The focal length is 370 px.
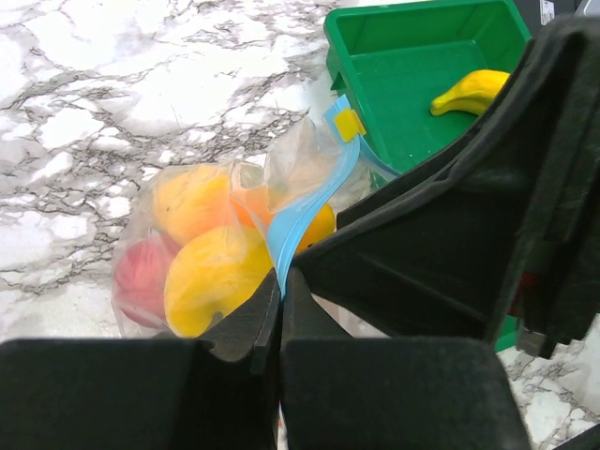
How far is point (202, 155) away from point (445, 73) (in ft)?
1.069

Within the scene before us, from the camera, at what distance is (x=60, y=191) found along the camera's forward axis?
345 millimetres

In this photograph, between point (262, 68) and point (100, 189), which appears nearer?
point (100, 189)

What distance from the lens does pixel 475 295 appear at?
0.115 meters

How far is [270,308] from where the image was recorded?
0.099 m

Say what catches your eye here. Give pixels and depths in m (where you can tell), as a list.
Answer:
- plastic fruits (211, 272)
- zipper (309, 211): 0.146 m

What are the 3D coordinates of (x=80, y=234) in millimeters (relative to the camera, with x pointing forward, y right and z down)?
(338, -207, 5)

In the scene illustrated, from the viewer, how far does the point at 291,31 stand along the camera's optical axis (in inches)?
17.54

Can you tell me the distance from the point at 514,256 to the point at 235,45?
16.43 inches

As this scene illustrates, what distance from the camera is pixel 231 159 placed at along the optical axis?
384 mm

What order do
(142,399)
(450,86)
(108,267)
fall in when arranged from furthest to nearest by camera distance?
(450,86) > (108,267) > (142,399)

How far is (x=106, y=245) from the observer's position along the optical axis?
340mm

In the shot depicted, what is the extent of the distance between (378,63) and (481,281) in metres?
0.408

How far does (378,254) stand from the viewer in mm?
129

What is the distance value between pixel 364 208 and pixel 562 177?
0.097m

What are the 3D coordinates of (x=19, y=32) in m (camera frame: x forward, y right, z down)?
(0.381, -0.297, -0.206)

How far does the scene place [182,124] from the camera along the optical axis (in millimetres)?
386

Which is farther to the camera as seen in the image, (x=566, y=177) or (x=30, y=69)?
(x=30, y=69)
